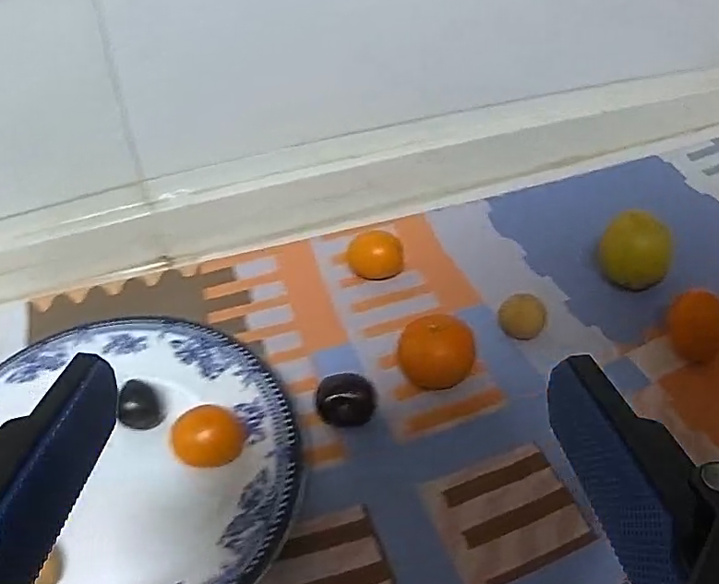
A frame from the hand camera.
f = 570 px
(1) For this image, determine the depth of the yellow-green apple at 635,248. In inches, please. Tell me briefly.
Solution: In this image, the depth of the yellow-green apple at 635,248 is roughly 12.3 in.
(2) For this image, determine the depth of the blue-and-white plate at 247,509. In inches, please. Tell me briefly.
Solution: In this image, the depth of the blue-and-white plate at 247,509 is roughly 9.3 in.
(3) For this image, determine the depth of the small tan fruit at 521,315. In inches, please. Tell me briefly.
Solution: In this image, the depth of the small tan fruit at 521,315 is roughly 12.1 in.
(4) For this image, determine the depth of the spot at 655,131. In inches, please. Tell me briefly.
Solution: In this image, the depth of the spot at 655,131 is roughly 19.1 in.
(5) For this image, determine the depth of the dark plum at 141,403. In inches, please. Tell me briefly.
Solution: In this image, the depth of the dark plum at 141,403 is roughly 10.8 in.
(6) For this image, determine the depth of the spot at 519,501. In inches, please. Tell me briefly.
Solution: In this image, the depth of the spot at 519,501 is roughly 9.4 in.
